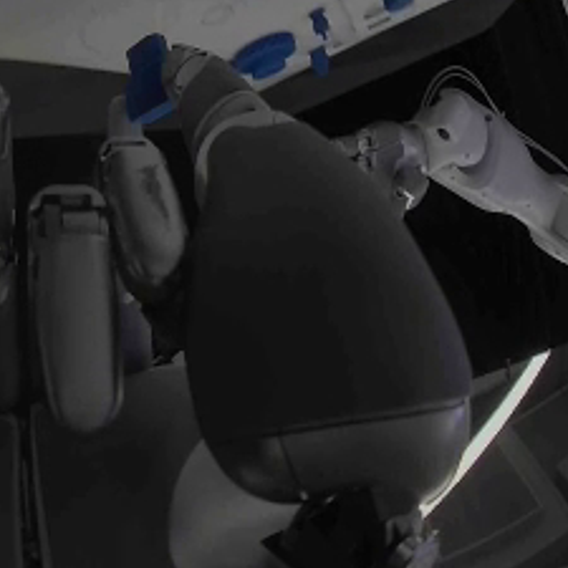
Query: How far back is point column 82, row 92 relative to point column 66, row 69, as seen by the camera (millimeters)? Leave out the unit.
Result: 47
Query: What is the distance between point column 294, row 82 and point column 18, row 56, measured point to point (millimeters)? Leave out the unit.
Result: 404
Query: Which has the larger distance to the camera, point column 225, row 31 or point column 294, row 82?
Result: point column 294, row 82
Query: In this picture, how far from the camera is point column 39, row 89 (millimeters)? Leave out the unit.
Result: 185
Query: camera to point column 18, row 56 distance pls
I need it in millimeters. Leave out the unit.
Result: 130
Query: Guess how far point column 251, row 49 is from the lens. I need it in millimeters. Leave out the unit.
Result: 265
